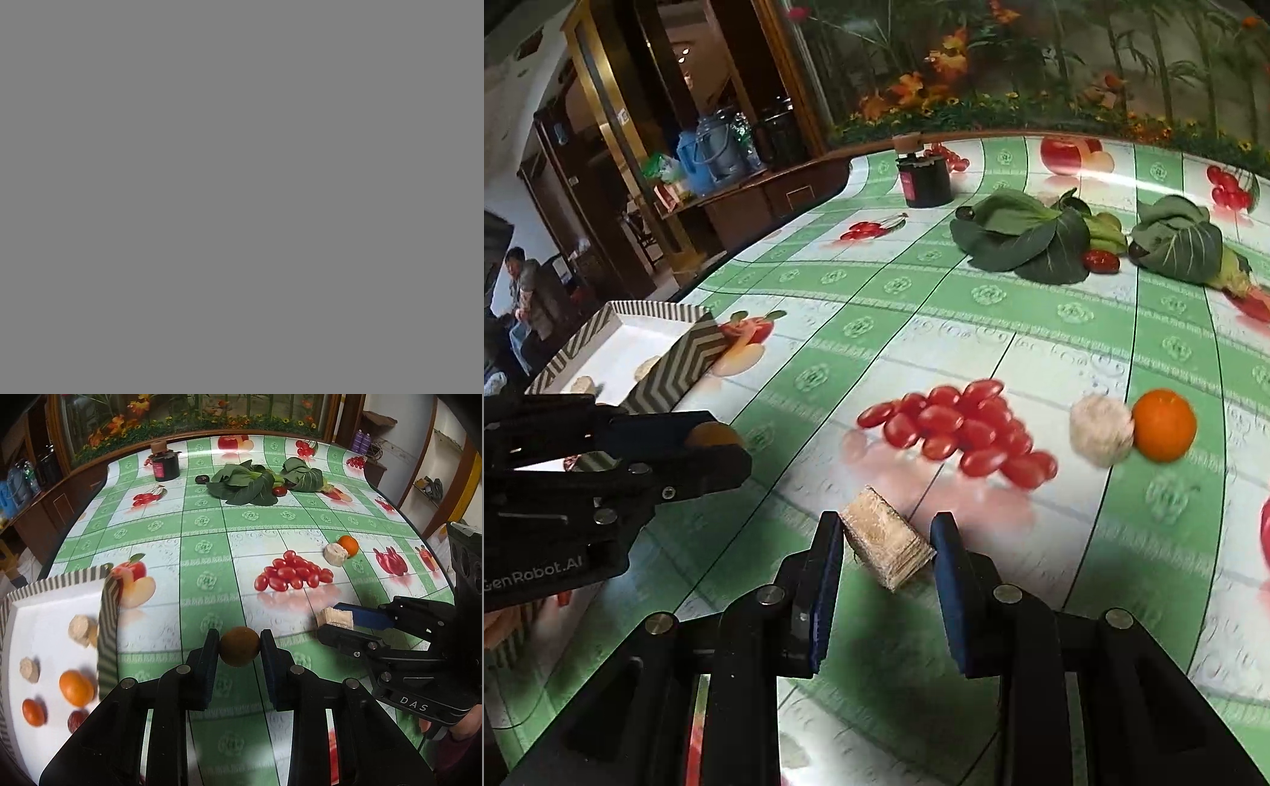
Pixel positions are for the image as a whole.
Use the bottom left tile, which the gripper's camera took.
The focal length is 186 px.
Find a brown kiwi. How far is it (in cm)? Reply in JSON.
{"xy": [239, 646], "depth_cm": 10.7}
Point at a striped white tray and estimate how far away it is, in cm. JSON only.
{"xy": [107, 605], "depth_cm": 13.7}
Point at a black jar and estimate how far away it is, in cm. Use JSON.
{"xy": [166, 466], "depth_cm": 29.4}
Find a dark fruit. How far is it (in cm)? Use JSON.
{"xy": [201, 479], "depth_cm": 29.7}
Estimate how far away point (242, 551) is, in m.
0.211
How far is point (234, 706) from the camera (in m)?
0.125
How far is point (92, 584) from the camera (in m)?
0.154
